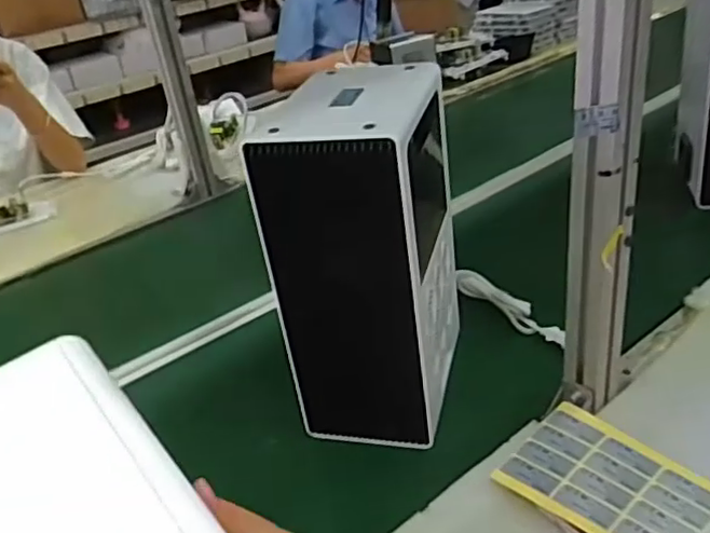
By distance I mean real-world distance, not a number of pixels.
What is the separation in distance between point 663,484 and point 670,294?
347 mm

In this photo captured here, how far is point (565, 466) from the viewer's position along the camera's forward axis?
2.045 feet

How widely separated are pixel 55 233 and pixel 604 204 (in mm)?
1102

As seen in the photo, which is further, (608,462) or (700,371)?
(700,371)

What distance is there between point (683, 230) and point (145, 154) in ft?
3.72

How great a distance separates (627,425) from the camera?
988mm

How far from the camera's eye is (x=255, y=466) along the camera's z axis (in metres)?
0.73

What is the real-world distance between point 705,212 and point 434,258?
58.5cm

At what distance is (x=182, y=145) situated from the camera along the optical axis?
128.8cm

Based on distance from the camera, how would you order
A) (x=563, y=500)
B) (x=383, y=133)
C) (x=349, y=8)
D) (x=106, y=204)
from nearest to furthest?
1. (x=383, y=133)
2. (x=563, y=500)
3. (x=106, y=204)
4. (x=349, y=8)

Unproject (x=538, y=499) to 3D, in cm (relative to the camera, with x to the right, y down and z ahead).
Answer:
(16.4, 20.7, 59.9)

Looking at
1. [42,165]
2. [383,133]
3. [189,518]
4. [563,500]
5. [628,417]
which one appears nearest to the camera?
[189,518]

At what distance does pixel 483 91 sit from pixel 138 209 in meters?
0.88

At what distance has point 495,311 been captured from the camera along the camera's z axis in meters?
0.88

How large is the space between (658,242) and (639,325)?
16.8 cm

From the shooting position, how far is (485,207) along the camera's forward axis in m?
1.00

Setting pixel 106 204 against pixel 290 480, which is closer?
pixel 290 480

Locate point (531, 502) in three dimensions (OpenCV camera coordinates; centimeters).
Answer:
(15.8, 21.1, 60.3)

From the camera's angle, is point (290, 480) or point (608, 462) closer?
point (608, 462)

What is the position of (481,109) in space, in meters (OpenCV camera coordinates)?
(0.313, -0.387, 1.659)

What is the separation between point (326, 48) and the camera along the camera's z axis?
6.620ft

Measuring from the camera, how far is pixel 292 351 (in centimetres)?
67.1

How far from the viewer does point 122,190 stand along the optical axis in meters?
1.41
